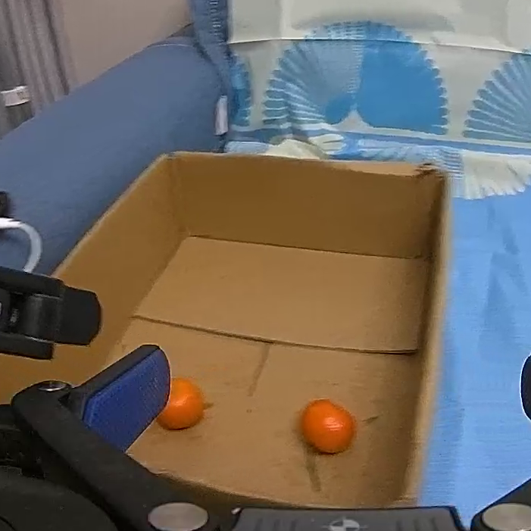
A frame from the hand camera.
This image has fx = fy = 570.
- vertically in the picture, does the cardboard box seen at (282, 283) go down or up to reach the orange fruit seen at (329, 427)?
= down
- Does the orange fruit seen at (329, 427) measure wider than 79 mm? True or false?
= False.
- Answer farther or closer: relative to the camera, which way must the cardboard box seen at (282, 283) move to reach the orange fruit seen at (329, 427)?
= closer
